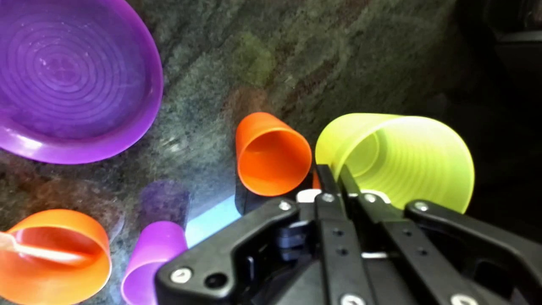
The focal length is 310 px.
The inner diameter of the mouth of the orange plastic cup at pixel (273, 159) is 7.1 centimeters.
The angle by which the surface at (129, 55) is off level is 2 deg.
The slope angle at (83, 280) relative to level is 69 deg.
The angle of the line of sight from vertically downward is 29 deg.
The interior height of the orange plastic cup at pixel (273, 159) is 7.3 centimeters.
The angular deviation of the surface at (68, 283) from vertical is 22 deg.
